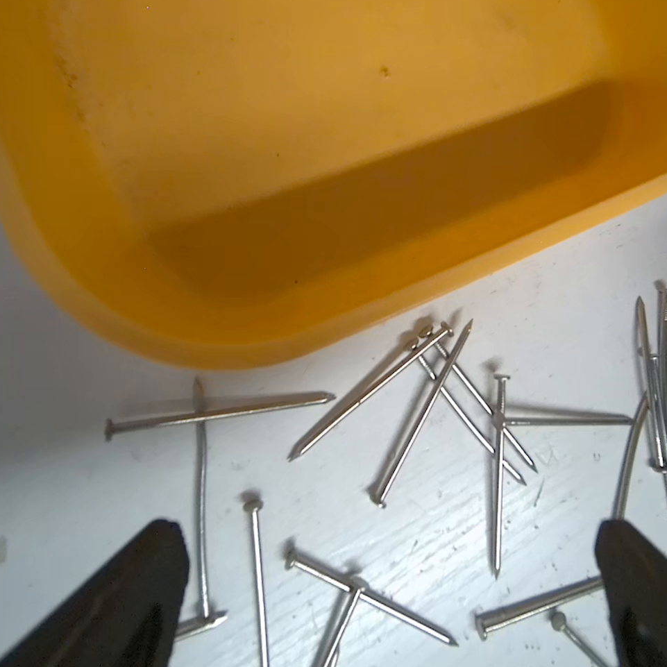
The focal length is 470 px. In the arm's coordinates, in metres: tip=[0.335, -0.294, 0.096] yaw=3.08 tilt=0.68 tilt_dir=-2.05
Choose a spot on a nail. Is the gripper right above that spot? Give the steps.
Nail: pixel (330, 421)
Where the gripper would land: (327, 454)
Gap right in the picture ≈ 0.001 m
Gap up in the picture ≈ 0.011 m
Picture right, in the arm's axes = (cos(yaw), sin(yaw)) = (cos(3.08), sin(3.08)) = (-0.998, 0.062)
Picture up, in the arm's axes = (-sin(yaw), cos(yaw)) = (-0.062, -0.998)
Move = gap right × picture right + gap up × picture up = 0.001 × (-0.998, 0.062) + 0.011 × (-0.062, -0.998) = (-0.002, -0.011) m
Target = tip + move = (0.335, -0.294) + (-0.002, -0.011) = (0.333, -0.305) m
Distance to move = √((-0.002)² + (-0.011)²) = 0.011 m
Lined up (within 0.02 m)? 0.011 < 0.02, so yes
